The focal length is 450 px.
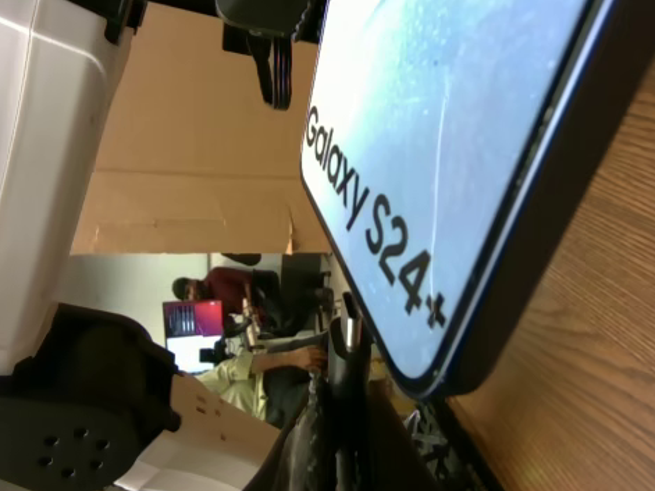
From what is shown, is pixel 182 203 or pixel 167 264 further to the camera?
pixel 167 264

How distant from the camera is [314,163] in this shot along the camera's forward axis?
96mm

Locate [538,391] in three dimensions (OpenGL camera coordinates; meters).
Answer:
(0.181, -0.125, -0.374)

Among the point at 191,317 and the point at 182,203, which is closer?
the point at 182,203

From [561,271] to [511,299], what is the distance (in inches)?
13.66

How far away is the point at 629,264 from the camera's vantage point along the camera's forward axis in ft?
0.94

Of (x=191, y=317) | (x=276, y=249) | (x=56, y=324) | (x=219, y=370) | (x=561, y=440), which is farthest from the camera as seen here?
(x=191, y=317)

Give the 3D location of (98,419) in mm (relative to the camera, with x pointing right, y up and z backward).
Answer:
(-123, -94, -252)

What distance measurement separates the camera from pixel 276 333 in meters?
3.55

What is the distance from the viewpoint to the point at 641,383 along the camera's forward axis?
0.28 m

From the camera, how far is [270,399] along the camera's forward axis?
207.2cm

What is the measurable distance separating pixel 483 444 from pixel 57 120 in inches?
17.86

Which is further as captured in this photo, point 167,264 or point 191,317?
point 167,264

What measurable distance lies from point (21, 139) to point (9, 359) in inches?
4.50

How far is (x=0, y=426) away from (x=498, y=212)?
0.28 meters

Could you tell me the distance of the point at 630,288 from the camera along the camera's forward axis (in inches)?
11.29

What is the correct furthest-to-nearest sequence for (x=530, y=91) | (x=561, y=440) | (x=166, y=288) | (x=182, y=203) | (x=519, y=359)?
(x=166, y=288), (x=182, y=203), (x=519, y=359), (x=561, y=440), (x=530, y=91)

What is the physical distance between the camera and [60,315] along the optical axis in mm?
292

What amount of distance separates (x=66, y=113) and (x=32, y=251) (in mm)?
69

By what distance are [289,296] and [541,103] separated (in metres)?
3.66

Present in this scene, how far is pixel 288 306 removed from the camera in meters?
3.63

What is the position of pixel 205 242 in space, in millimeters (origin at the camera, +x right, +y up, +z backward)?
(-223, 5, -846)

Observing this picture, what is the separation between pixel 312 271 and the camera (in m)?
3.75
